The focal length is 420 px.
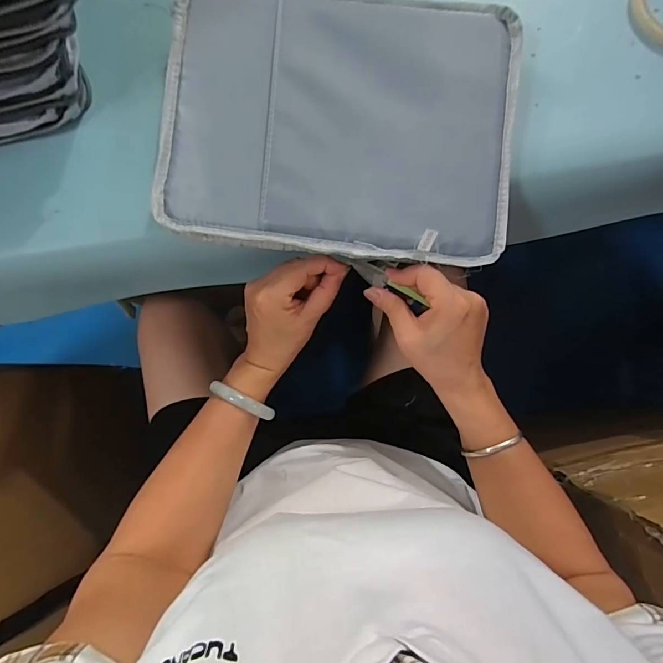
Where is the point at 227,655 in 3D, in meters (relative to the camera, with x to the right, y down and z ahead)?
(-0.046, 0.144, 0.189)

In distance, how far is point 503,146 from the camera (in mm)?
347

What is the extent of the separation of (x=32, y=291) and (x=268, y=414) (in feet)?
0.99

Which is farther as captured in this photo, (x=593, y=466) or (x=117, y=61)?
(x=593, y=466)

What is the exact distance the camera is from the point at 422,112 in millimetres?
347

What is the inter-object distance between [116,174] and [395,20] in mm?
274

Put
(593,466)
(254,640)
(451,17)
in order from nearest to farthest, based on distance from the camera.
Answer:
(254,640)
(451,17)
(593,466)

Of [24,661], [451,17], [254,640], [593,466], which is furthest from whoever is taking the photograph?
[593,466]

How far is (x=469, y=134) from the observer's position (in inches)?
13.71

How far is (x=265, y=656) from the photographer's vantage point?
189mm

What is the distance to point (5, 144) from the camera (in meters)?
0.38

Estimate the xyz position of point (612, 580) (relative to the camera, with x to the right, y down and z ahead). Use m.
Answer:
(0.231, 0.204, 0.335)

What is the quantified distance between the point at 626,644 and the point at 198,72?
0.47 m

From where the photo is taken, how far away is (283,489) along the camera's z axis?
0.43 meters

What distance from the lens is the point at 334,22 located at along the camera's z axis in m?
0.34

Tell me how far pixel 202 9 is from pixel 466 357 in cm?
36.2

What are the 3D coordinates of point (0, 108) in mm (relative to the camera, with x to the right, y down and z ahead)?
(-266, -180, 348)

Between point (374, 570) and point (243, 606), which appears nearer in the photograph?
point (243, 606)

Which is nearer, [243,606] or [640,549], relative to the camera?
[243,606]

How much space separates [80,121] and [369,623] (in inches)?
17.49

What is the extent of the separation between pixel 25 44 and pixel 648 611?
1.861ft

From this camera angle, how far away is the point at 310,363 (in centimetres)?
99.8

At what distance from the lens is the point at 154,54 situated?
388mm
